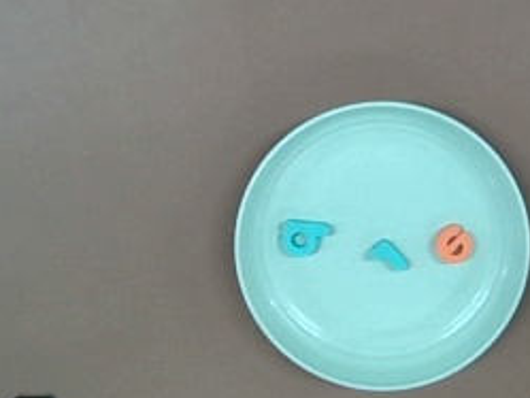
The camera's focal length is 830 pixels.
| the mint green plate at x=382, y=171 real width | 199 millimetres |
